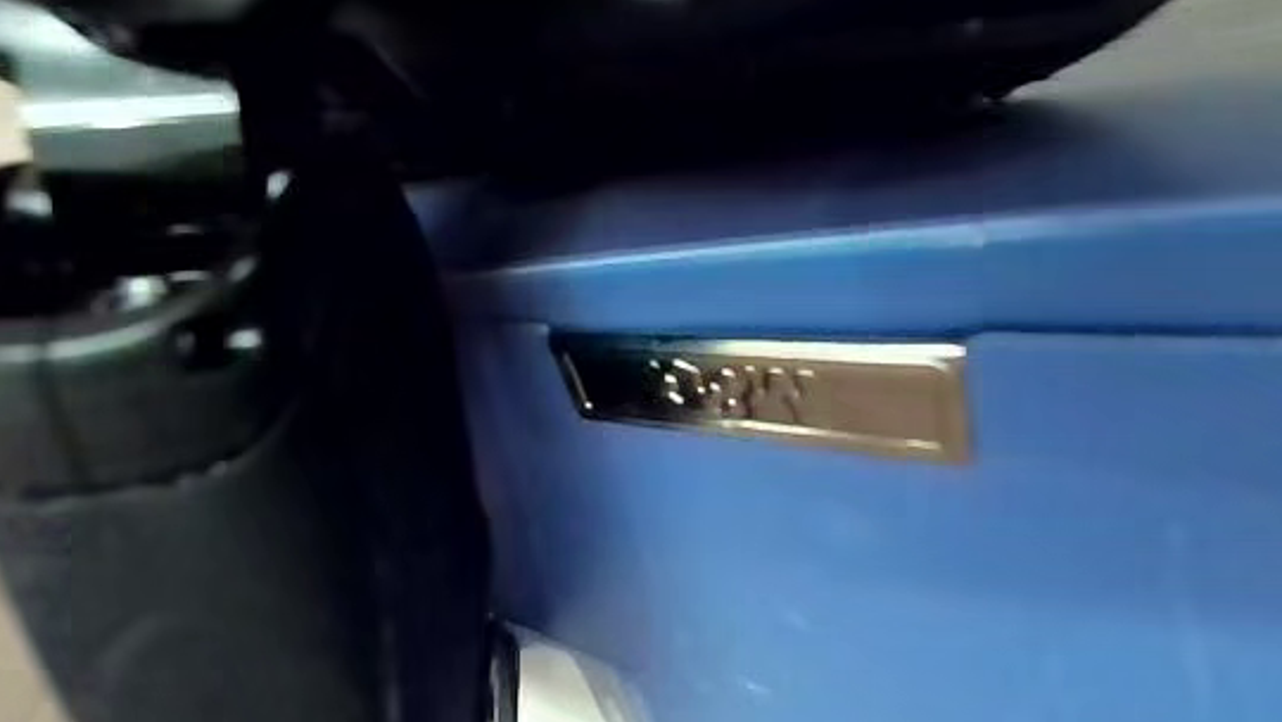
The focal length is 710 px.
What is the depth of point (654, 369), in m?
0.07
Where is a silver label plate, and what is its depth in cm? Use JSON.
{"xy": [765, 395], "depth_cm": 6.6}
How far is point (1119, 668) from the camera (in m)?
0.07
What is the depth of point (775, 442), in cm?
6.9
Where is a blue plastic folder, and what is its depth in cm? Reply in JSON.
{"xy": [834, 661], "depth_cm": 8.2}
